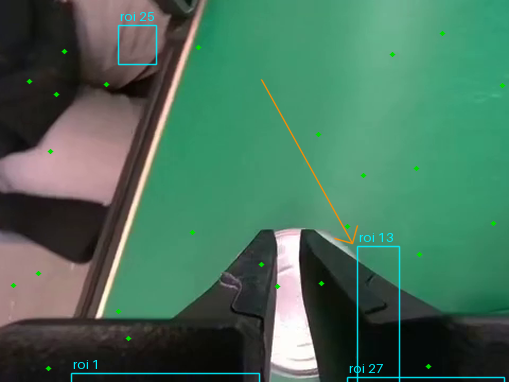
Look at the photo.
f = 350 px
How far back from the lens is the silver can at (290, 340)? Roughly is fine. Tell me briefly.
The camera depth at the silver can at (290, 340) is 206mm.
